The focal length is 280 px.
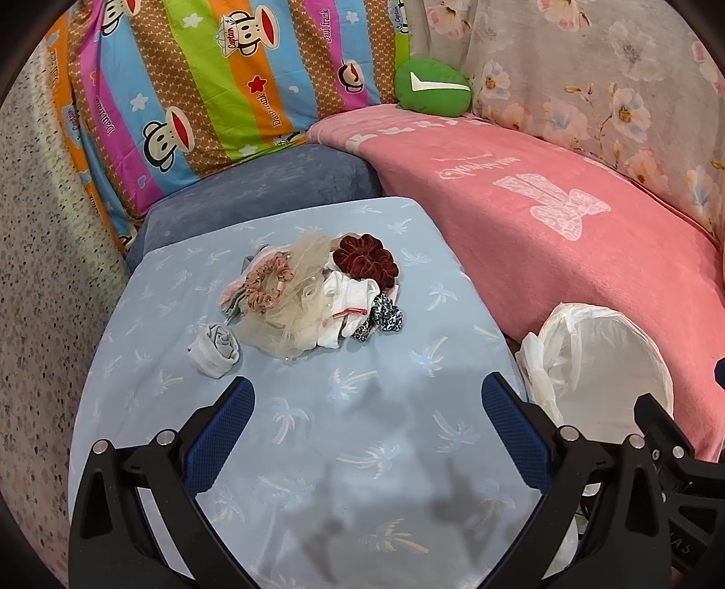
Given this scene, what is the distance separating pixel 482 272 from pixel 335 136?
696 mm

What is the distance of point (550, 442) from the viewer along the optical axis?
2.47 inches

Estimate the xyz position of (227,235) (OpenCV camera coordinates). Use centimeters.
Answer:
(-29.2, -12.6, 51.5)

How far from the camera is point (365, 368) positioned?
0.294 meters

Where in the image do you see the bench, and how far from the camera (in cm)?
[317, 453], 23.2 cm

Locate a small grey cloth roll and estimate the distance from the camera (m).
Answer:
(215,349), 0.277 m

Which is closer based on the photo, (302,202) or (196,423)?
(196,423)

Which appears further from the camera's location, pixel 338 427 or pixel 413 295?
pixel 413 295

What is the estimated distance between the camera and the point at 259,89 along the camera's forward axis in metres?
0.711

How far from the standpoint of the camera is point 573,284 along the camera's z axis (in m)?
0.347

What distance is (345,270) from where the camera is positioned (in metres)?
0.345

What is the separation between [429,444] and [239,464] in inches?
7.48

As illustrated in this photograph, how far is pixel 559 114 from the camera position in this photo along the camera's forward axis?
660 millimetres

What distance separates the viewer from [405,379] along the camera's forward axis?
281mm

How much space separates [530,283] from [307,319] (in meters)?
0.369

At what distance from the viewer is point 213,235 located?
0.524m

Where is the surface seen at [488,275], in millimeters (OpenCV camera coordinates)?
(234, -40, 508)

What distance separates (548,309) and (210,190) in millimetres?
952

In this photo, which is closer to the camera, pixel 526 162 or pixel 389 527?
pixel 389 527
